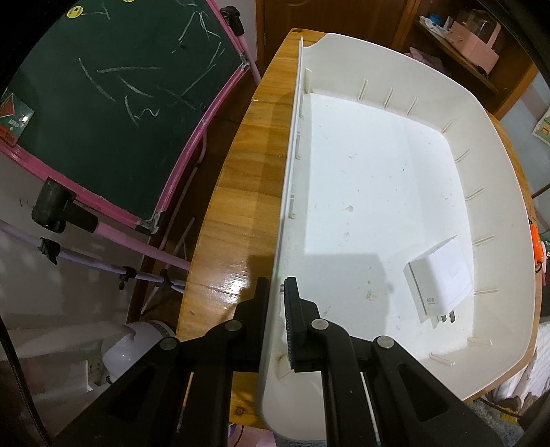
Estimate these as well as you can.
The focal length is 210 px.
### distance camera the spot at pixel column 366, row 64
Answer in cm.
16.7

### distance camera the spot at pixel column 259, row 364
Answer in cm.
6.6

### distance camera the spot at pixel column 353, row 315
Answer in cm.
15.1

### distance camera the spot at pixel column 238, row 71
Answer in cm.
42.7

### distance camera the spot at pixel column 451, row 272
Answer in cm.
13.0

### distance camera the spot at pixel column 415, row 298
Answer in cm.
15.2

